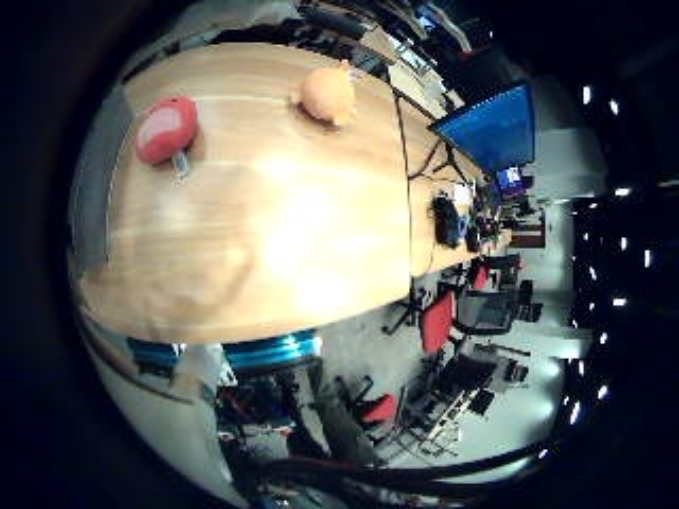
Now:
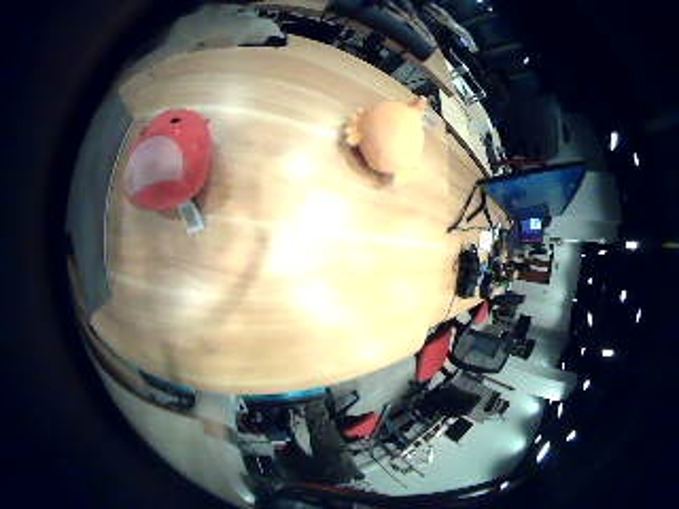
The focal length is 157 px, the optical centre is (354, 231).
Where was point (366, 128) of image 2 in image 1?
[304, 88]
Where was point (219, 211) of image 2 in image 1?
[202, 158]
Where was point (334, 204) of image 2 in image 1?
[289, 147]
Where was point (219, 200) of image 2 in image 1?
[202, 151]
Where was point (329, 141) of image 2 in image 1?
[282, 105]
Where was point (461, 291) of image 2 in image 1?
[442, 238]
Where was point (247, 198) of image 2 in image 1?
[223, 148]
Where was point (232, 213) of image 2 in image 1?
[212, 158]
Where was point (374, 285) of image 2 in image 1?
[335, 213]
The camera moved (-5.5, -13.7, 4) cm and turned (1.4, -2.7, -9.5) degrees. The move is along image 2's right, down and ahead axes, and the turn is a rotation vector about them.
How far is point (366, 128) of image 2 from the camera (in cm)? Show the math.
Match in image 1: (304, 88)
Lens distortion: too large to triangulate
Depth by eye: about 20.7 cm
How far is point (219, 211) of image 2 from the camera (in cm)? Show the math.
Match in image 1: (202, 158)
Lens distortion: too large to triangulate
Depth by eye: about 16.5 cm
